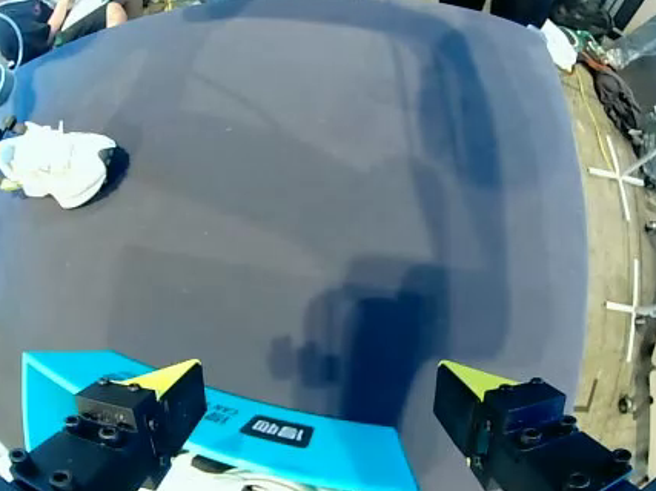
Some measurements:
Measured from the camera, the spot at <512, 276> is 32.4 centimeters away.
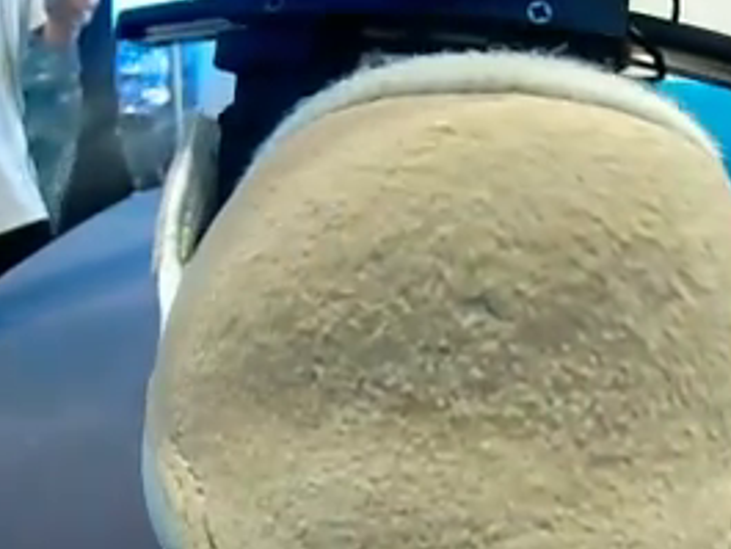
Measured from the camera, the spot at <382, 48> is 10.7 centimeters away.
